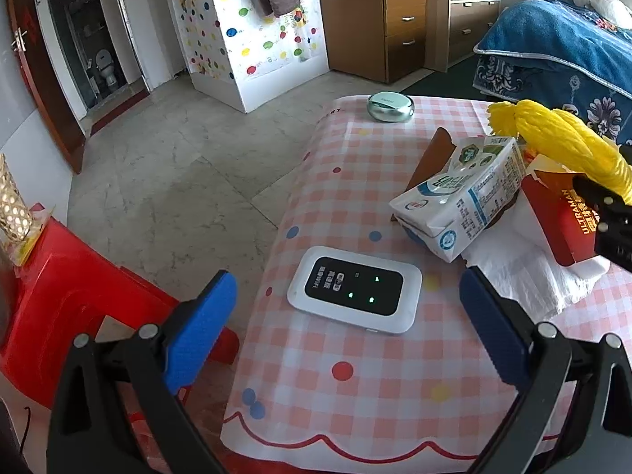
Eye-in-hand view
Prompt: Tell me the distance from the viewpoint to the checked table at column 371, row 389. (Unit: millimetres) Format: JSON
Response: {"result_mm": 156}

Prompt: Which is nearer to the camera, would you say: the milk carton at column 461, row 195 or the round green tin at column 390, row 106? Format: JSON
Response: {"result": "milk carton"}

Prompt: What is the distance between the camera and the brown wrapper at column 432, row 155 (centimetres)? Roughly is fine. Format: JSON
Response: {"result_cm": 29}

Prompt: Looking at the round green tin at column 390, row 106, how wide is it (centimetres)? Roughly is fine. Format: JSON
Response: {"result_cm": 7}

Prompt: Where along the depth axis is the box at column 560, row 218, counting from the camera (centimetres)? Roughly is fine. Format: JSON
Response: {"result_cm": 15}

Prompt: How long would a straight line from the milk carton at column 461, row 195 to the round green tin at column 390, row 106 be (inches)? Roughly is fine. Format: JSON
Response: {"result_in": 9}

